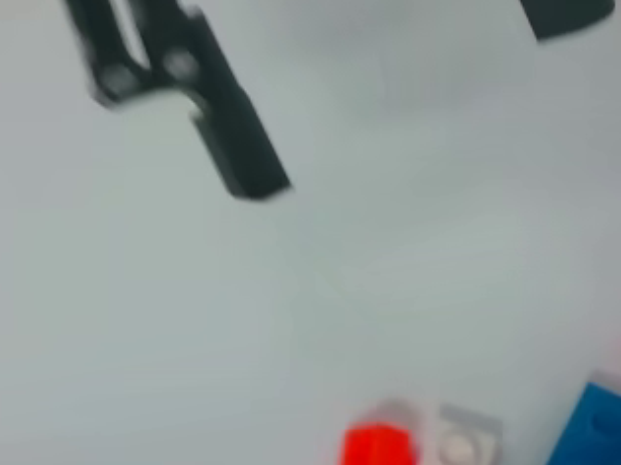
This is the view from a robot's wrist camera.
### How far is the red block near column 373, row 462 away from point column 50, row 363? Round it.
~9 centimeters

### How much distance separates the camera from the red block near column 373, row 462? Round it.
~28 centimeters

### In this picture, how far from the camera is point column 50, row 363? Round it.
~31 centimeters

### Point column 562, row 460 to point column 551, row 136, how far? Round it.
~9 centimeters

